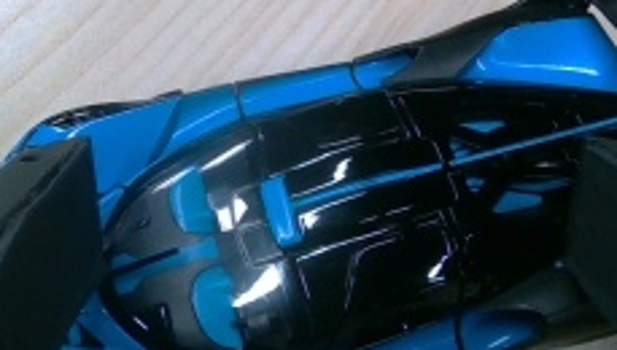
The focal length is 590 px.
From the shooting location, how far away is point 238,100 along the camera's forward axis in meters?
0.114

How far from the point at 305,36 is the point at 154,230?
0.232 feet

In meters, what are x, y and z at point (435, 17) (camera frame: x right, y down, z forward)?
(0.034, -0.042, 0.156)

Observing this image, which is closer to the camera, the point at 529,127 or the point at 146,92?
the point at 529,127

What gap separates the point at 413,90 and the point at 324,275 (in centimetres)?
3.9

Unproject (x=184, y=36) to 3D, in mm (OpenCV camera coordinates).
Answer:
(-32, -36, 146)

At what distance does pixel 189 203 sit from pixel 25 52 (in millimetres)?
71

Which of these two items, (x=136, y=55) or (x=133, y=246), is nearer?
(x=133, y=246)

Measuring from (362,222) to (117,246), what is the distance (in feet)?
0.140

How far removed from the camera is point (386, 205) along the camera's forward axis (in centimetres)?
9.7

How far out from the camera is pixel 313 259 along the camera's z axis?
0.308 ft

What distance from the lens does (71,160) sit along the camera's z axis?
0.080 meters

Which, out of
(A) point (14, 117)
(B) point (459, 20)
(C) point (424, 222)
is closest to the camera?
(C) point (424, 222)

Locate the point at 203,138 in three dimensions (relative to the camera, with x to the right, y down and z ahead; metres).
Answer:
(-0.020, -0.007, 0.109)

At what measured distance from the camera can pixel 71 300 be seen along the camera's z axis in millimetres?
80

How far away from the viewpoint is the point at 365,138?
0.102 metres

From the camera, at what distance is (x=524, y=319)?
3.97 inches

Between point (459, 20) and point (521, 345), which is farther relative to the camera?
point (459, 20)

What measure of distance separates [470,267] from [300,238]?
1.12 inches

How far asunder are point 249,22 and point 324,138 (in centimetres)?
6.1

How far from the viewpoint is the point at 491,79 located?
0.116 meters

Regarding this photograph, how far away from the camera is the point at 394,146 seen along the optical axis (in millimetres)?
101

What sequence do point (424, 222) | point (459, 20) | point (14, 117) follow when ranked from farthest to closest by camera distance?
point (459, 20) → point (14, 117) → point (424, 222)
